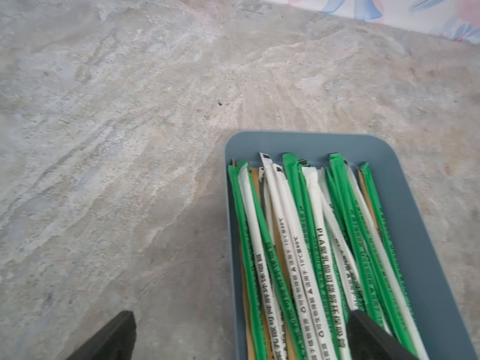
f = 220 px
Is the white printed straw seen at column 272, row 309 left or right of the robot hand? right
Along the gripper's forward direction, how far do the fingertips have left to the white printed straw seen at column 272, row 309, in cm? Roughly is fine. 6
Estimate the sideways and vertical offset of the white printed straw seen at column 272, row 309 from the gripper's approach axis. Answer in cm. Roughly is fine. right 2, then down 7
